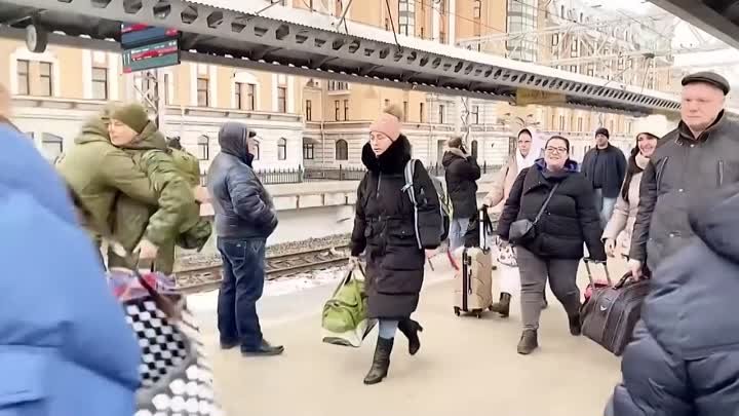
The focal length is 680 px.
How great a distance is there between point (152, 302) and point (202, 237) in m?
2.40

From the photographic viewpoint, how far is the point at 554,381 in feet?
14.2

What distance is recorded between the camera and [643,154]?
5062 millimetres

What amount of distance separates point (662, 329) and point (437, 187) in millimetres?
2785

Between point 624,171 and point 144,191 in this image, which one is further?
point 624,171

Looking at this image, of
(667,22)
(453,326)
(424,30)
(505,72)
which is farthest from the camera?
(424,30)

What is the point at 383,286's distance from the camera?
4230 mm

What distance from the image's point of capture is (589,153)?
8070mm

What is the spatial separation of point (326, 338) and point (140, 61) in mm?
3957

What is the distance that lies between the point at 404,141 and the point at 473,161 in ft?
10.9

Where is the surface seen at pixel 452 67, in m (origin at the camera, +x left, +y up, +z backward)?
(-1.04, 1.76, -8.59)

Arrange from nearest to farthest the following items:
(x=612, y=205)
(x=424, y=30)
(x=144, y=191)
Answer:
(x=144, y=191), (x=612, y=205), (x=424, y=30)

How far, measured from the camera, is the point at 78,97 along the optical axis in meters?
21.5

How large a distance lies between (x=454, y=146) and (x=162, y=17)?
335cm

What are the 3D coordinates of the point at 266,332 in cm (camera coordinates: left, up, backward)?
(80, -97, -534)

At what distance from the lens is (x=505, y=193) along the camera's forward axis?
6270 millimetres

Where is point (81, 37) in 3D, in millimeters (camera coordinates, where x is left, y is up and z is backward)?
(2637, 1561, -6266)

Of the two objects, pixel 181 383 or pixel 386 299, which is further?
pixel 386 299

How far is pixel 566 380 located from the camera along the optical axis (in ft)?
14.3

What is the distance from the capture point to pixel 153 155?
3725 mm

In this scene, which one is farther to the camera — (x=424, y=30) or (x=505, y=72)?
(x=424, y=30)

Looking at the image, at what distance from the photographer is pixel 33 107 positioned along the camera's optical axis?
18969 mm

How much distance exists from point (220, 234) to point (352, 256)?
910 mm
